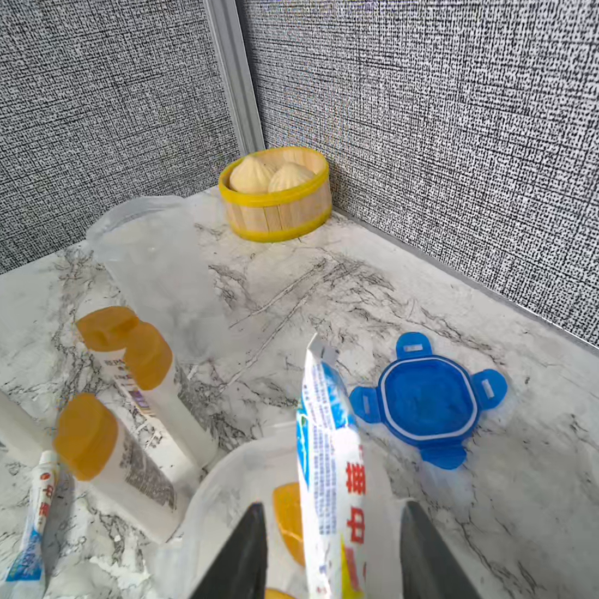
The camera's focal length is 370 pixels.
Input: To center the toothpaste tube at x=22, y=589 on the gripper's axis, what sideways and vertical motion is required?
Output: Move the gripper 206 mm to the left and 169 mm down.
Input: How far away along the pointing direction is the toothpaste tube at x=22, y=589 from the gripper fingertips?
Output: 76 mm in the pointing direction.
